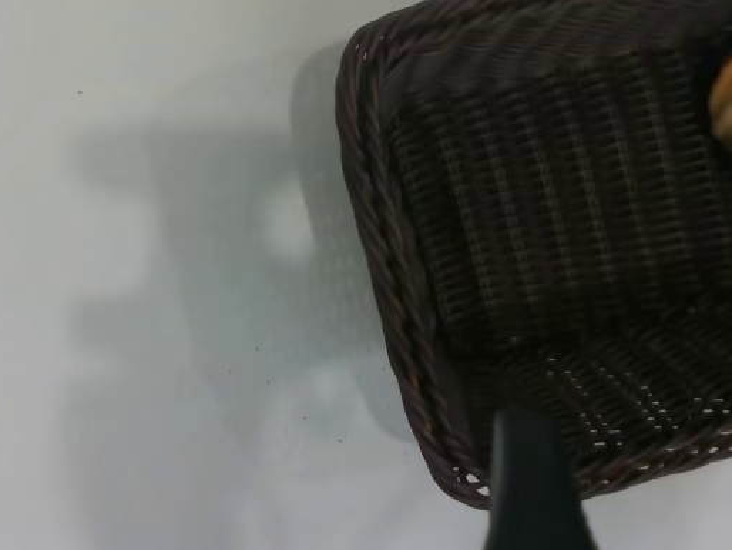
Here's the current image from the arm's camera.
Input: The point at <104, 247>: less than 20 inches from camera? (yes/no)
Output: Yes
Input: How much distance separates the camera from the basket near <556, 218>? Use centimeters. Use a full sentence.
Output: The basket near <556, 218> lies at roughly 43.8 centimeters from the camera.
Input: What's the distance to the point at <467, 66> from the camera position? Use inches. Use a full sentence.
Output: In camera coordinates, the point at <467, 66> has a depth of 16.1 inches.
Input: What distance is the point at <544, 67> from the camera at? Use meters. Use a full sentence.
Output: Relative to the camera, the point at <544, 67> sits at a depth of 0.427 meters.
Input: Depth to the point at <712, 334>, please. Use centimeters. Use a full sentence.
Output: Relative to the camera, the point at <712, 334> sits at a depth of 42.0 centimeters.
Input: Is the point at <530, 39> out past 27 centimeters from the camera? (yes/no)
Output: Yes
